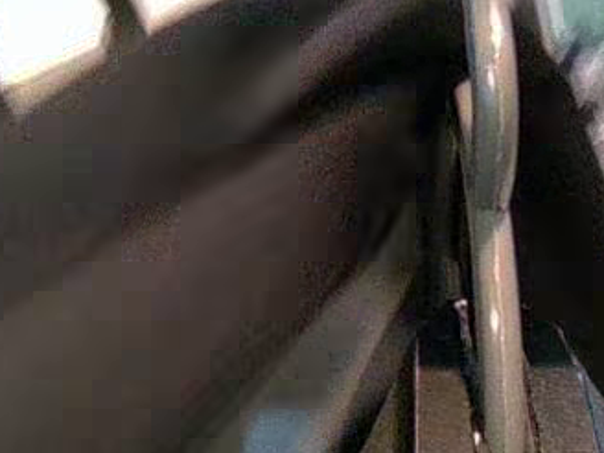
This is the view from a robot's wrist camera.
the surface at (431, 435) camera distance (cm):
7
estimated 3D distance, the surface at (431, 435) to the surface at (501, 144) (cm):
3
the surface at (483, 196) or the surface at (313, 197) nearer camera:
surface at (483, 196)
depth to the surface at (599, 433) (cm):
7
